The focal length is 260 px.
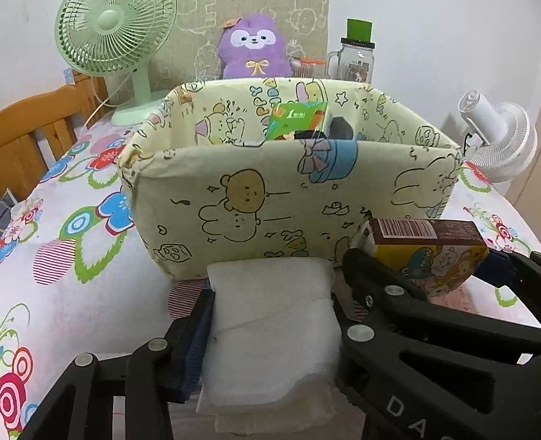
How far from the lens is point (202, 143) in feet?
0.810

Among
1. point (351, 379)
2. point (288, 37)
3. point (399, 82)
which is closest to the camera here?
point (351, 379)

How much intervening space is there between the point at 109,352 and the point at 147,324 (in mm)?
34

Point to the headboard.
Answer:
(12, 138)

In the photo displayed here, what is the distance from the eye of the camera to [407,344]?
5.6 centimetres

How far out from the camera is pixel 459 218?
0.222 meters

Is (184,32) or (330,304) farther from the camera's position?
(184,32)

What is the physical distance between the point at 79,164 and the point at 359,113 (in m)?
0.397

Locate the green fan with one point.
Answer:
[114, 20]

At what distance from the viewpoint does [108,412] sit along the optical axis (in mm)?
51

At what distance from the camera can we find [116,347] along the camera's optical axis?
13.1cm

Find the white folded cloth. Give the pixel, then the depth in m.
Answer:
(271, 335), 0.091 m

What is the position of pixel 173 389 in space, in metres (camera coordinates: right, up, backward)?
(-0.028, -0.049, -0.059)

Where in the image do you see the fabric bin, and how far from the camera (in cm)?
(292,196), 12.2 cm

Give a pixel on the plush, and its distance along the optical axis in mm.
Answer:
[253,47], 422 mm

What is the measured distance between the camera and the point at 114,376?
5.9 centimetres

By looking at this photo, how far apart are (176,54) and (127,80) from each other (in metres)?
0.137

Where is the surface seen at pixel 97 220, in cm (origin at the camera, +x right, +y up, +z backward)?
(-17.5, 0.1, -21.9)

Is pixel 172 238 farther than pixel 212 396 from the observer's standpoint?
Yes

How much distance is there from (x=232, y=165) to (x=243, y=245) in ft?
0.167

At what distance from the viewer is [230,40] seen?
428mm

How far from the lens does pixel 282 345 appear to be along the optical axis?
0.287 ft
